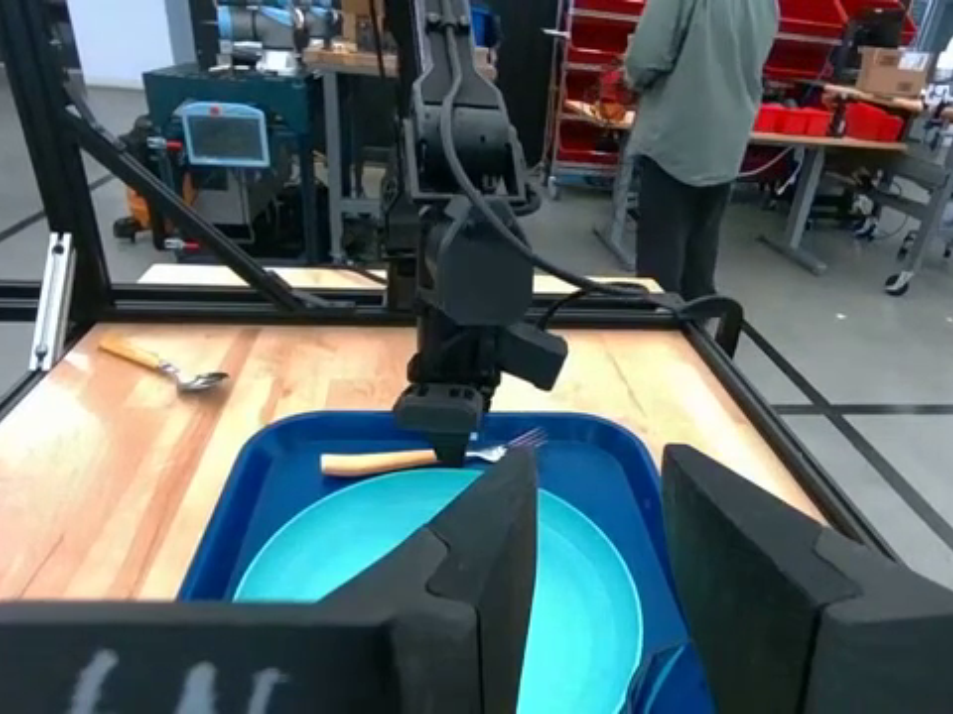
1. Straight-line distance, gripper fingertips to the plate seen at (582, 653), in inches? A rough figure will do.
13
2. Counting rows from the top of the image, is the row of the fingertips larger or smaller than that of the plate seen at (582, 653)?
smaller
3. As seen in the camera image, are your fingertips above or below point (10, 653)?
above
